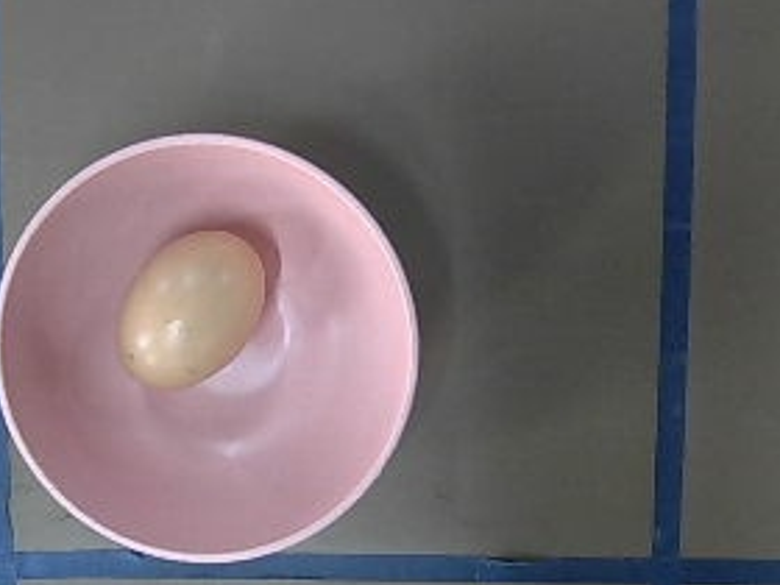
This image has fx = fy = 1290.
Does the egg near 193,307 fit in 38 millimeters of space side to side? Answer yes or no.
No.

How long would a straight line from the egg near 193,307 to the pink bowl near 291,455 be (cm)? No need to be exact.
~6 centimeters.

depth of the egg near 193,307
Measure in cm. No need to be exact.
~42 centimeters.

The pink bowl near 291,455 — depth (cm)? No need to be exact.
~44 centimeters.

